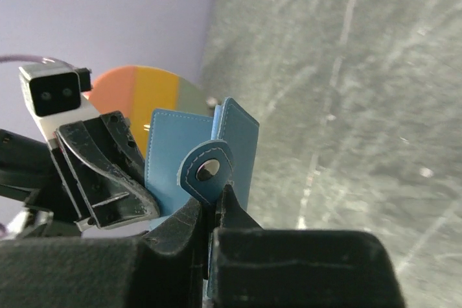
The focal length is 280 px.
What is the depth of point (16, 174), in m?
0.288
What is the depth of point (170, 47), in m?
0.728
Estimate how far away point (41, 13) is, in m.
0.608
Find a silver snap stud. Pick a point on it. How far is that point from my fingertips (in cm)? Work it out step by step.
Where the fingertips would meet: at (217, 189), depth ≈ 14.9 cm
Silver snap stud: at (208, 168), depth ≈ 12.1 cm
Forward = object depth − fingertip depth = 12.1 − 14.9 = -2.8 cm
Right of the fingertips ≈ -0.3 cm
Down from the fingertips ≈ -1.3 cm
Straight-line distance = √(forward² + right² + down²) = √((-2.8)² + (-0.3)² + (-1.3)²) = 3.1 cm
